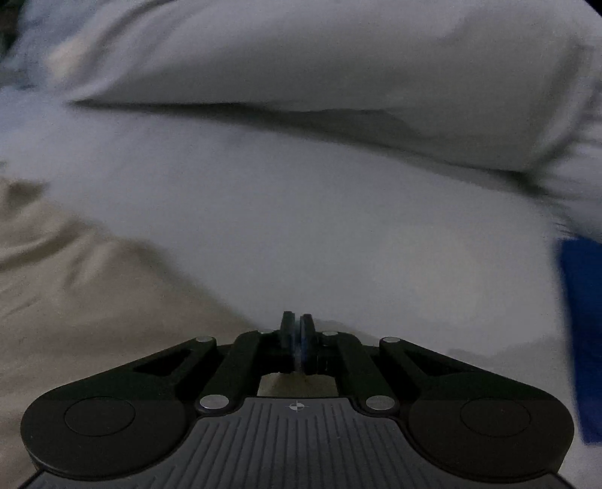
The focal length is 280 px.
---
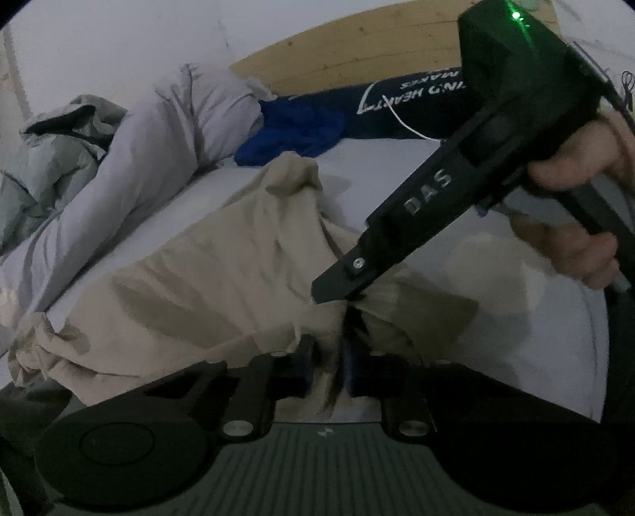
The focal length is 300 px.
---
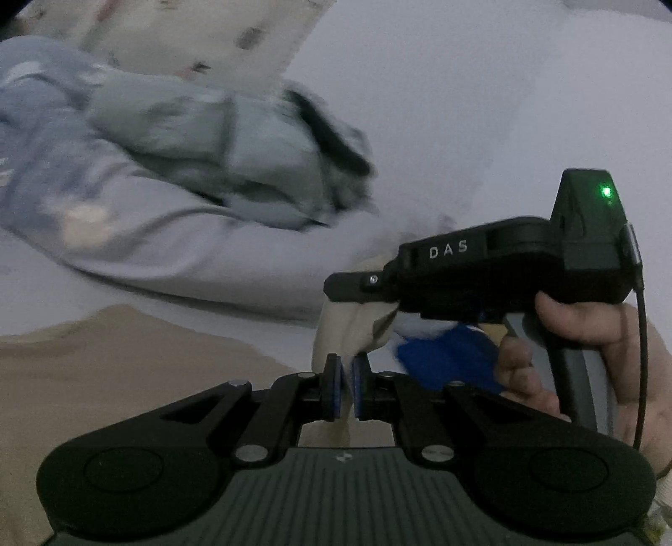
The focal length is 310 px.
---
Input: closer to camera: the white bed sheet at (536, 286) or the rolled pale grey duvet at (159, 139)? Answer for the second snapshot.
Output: white bed sheet
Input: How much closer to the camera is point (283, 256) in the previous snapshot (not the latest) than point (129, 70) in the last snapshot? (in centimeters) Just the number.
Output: 33.5
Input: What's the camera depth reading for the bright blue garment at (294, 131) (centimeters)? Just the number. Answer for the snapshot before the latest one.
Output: 75.5
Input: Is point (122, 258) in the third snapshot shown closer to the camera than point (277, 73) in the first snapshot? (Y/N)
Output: N
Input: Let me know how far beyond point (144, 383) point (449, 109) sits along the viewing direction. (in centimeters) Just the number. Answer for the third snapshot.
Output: 86.0
